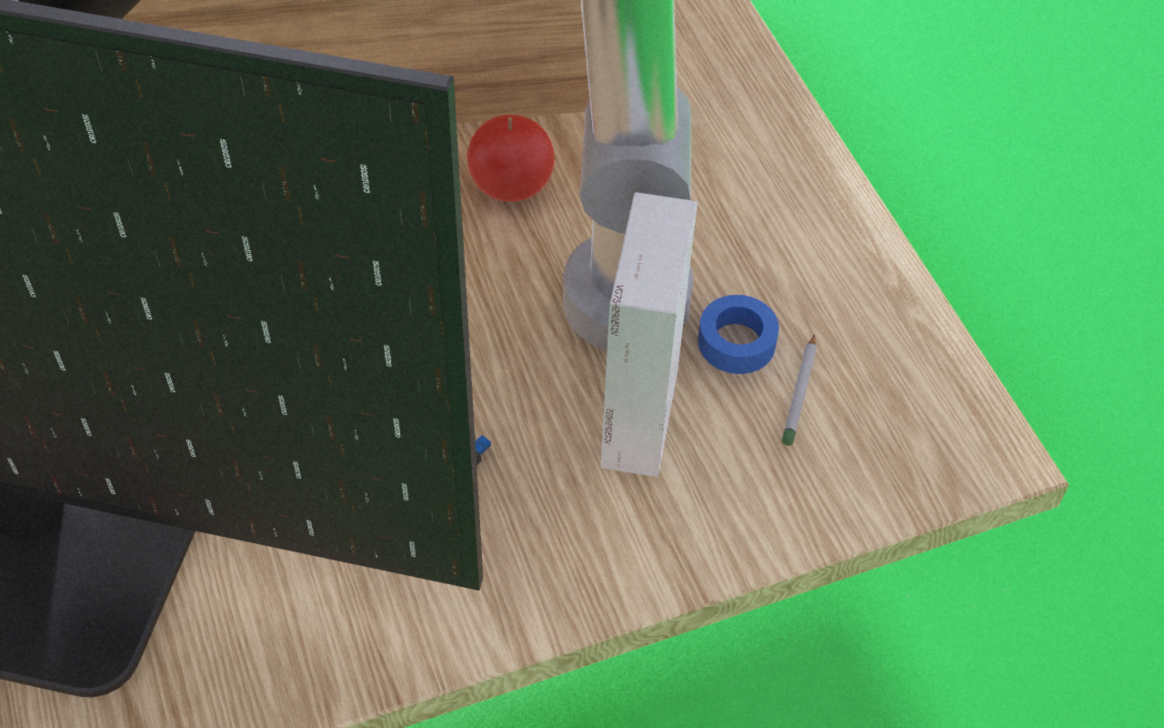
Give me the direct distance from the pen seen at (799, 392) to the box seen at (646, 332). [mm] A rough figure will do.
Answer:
187 mm.
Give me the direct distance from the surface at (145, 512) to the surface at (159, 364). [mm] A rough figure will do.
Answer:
157 mm.
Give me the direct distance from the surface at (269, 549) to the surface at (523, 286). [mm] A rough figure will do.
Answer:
259 mm.
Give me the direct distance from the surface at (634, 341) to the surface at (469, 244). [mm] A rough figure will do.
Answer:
257 mm.
